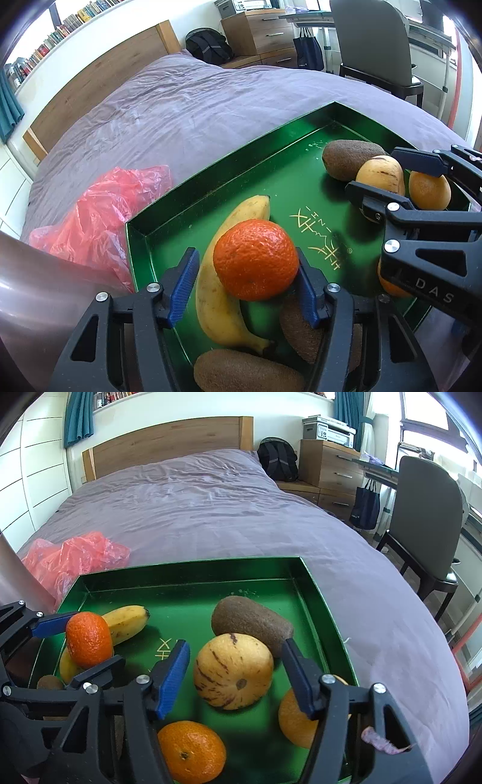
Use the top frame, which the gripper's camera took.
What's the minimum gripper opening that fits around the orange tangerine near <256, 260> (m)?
Just about 0.04 m.
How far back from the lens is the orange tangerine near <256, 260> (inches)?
I'd estimate 3 in.
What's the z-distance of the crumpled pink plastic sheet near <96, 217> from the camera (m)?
Close to 0.16 m.
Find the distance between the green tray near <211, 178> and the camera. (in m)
Approximately 0.19 m.
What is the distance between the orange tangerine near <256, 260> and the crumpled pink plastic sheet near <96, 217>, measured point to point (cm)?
Approximately 19 cm.
